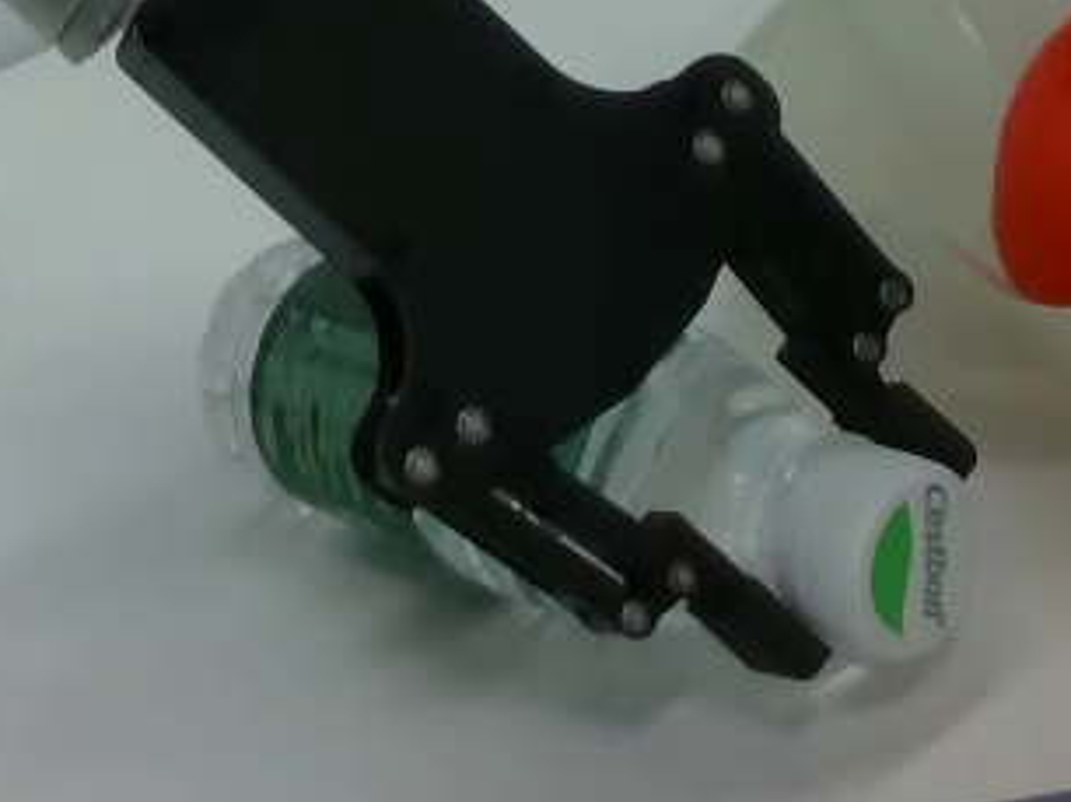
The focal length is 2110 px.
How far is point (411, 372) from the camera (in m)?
0.311
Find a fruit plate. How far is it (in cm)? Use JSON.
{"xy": [897, 68], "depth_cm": 50.5}
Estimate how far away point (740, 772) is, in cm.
34.8
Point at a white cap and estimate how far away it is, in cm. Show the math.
Position in the image: (866, 541)
Opposite edges: (764, 521), (968, 584)
Size in pixels = √((968 - 764)² + (584 - 521)²) = 214 px
Physical size ≈ 3.4 cm
Distance from the camera = focal length × physical size / size in pixels = 2110 × 3.4 / 214 = 33.5 cm
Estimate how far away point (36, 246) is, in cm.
67.7
